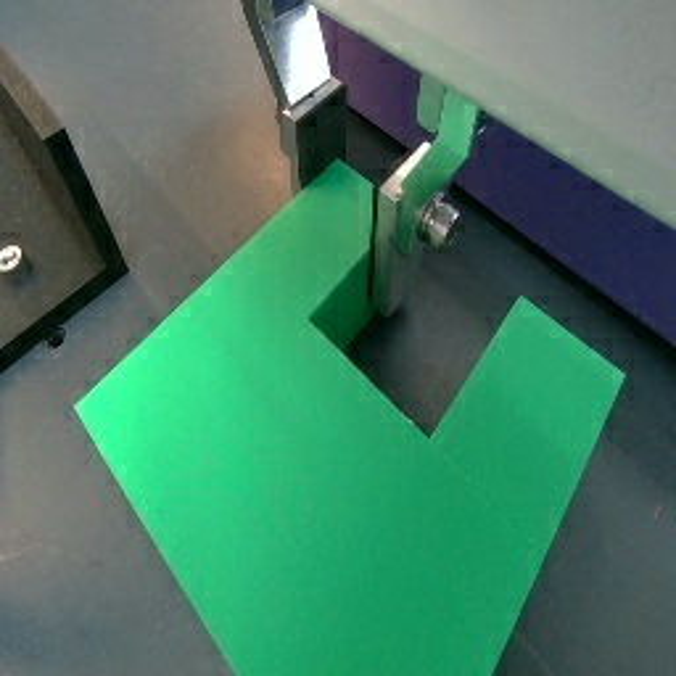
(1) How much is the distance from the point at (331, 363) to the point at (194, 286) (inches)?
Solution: About 2.8 in
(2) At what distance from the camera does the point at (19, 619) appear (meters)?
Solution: About 0.110 m
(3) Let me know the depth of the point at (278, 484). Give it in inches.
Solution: About 4.0 in
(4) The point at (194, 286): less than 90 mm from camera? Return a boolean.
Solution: False
